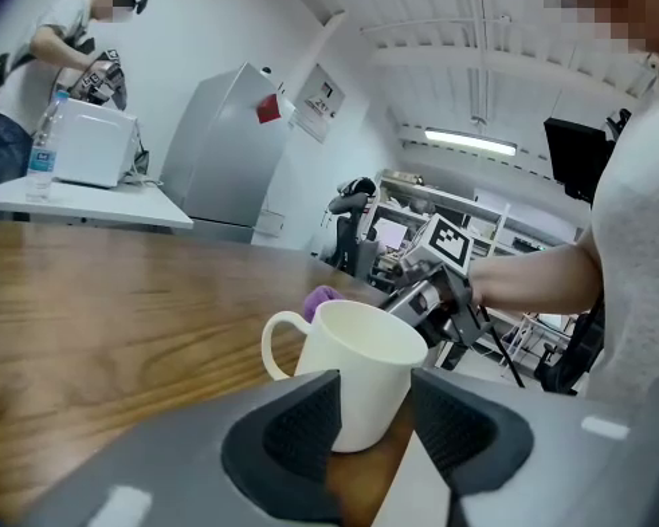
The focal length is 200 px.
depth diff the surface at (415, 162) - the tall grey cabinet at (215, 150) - 2.5 m
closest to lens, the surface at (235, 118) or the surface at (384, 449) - The surface at (384, 449)
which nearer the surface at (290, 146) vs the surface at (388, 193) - The surface at (290, 146)
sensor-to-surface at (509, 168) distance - 2.4 m
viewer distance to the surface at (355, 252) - 1.4 m
